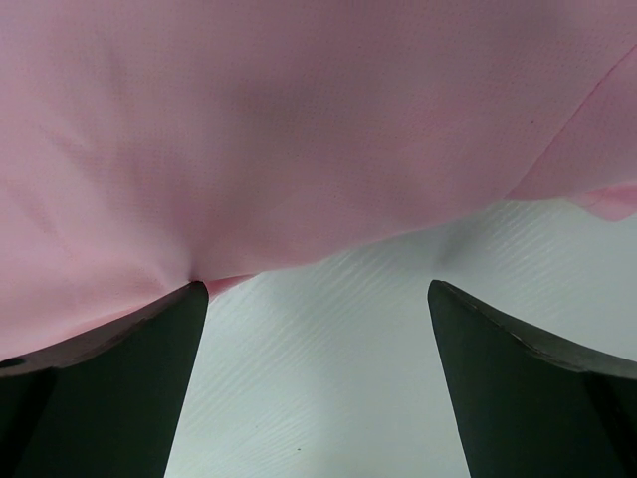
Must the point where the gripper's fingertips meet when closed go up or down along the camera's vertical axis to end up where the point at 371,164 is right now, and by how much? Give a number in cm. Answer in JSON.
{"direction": "up", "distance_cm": 4.3}

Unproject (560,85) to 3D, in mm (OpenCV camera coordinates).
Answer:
(69, -46, 111)

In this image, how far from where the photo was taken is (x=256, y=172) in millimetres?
129

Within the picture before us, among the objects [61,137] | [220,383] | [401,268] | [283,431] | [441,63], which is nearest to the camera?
[441,63]

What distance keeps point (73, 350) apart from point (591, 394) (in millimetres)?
99

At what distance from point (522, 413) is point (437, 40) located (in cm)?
9.5

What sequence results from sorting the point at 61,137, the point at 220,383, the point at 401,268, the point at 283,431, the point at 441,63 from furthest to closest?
the point at 283,431
the point at 220,383
the point at 401,268
the point at 61,137
the point at 441,63

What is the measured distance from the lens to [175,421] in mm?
120

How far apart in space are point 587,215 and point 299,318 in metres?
0.122

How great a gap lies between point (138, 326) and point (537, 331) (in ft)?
0.327

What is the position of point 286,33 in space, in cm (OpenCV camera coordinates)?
(-0.9, -5.8, 10.5)

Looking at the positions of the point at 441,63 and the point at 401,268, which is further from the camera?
the point at 401,268

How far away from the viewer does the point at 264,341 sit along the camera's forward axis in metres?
0.188

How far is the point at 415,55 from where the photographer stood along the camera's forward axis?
107 mm

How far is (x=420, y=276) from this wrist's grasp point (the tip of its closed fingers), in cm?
4.5

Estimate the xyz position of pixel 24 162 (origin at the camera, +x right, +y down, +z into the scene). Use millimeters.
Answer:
(-103, -29, 134)

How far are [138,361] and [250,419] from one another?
0.150 metres

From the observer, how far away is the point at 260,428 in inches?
9.11

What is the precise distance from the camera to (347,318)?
17.6cm

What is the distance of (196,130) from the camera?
0.404ft

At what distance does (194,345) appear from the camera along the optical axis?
0.455 feet

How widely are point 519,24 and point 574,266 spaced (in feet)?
0.320

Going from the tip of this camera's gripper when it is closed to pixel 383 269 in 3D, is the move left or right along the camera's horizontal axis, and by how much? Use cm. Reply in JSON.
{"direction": "right", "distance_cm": 2.8}

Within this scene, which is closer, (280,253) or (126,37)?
(126,37)

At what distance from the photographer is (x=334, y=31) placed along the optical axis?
0.104 m

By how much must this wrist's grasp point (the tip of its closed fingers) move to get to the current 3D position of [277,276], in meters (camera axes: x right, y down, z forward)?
(-0.017, -0.004, 0.017)
